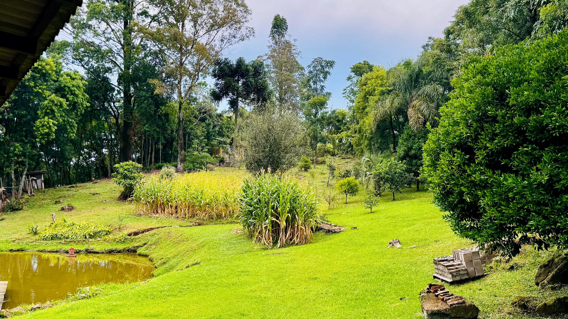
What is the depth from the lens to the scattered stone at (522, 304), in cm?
485.9
